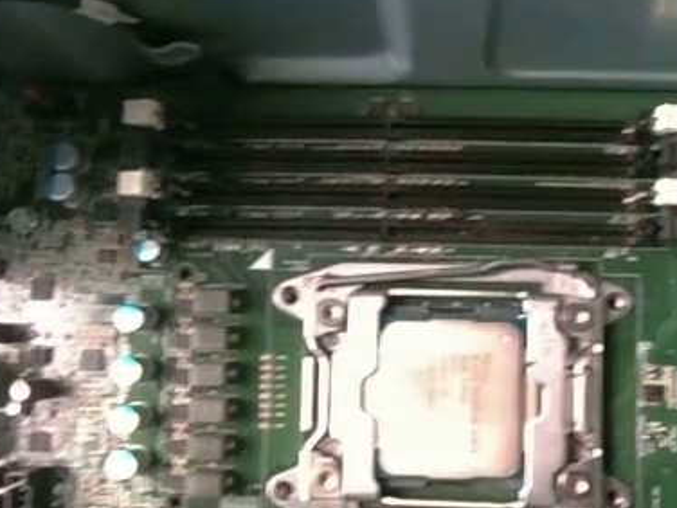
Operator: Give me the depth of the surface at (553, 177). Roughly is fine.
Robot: 0.20 metres
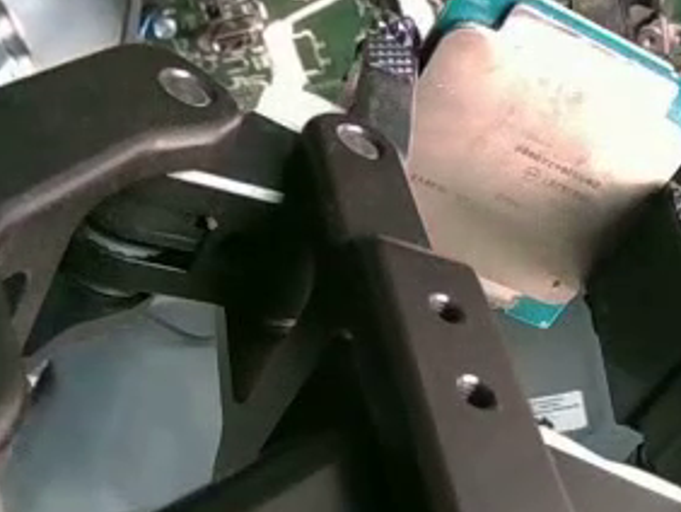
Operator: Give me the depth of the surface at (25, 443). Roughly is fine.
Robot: 0.37 metres
